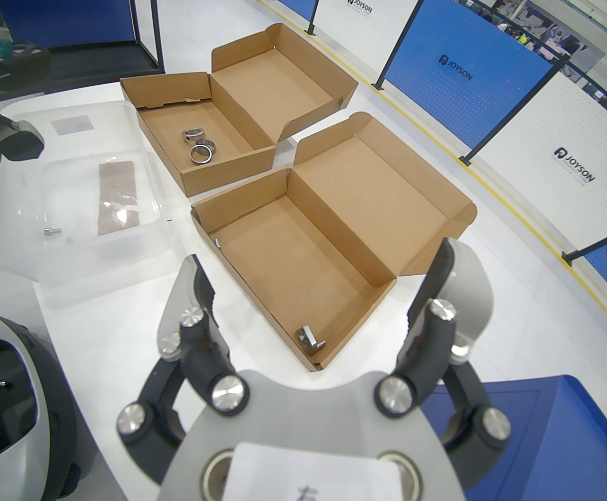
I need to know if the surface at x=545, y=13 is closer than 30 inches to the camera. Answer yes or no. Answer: no
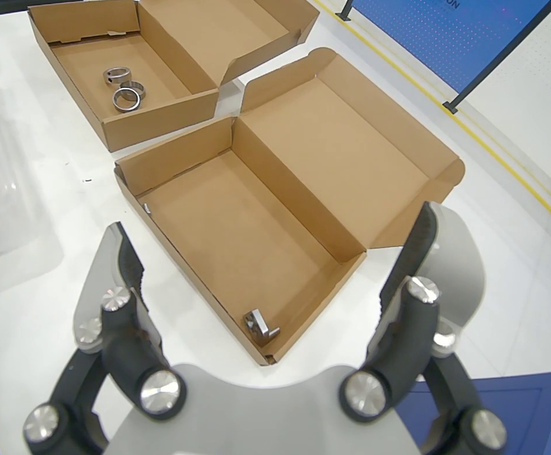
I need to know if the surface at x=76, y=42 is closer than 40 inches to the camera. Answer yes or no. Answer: yes
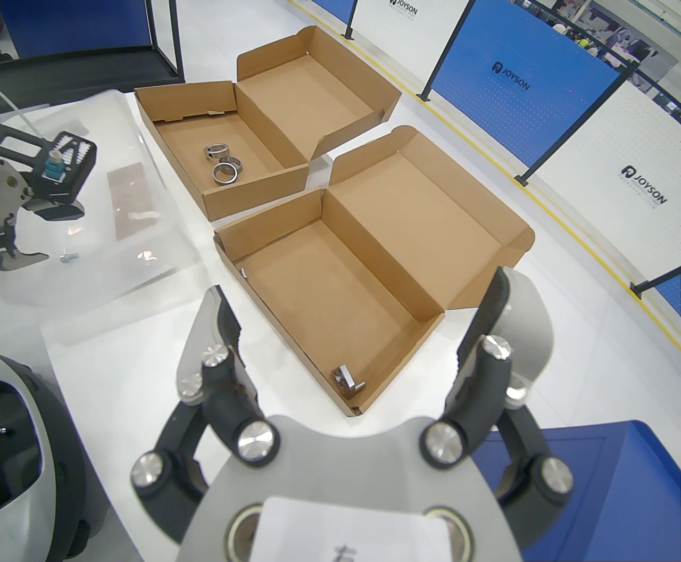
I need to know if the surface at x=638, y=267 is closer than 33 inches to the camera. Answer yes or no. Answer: no
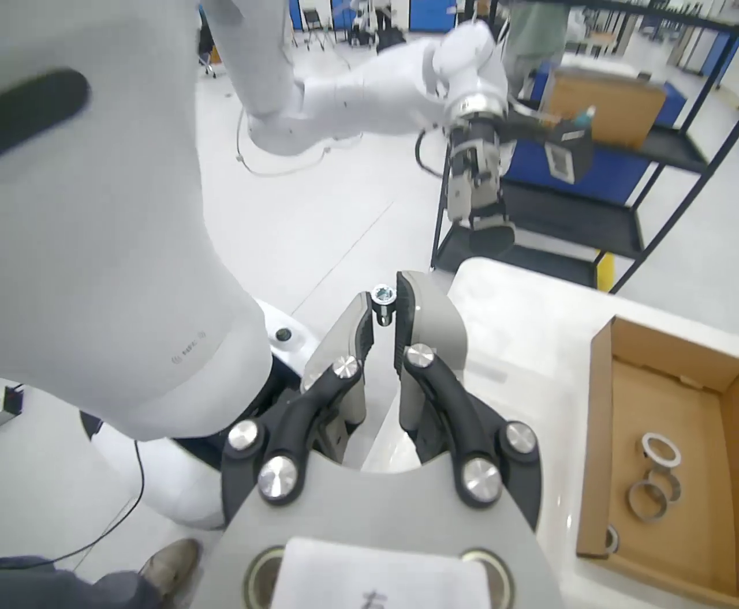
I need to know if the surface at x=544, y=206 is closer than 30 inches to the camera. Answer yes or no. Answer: no
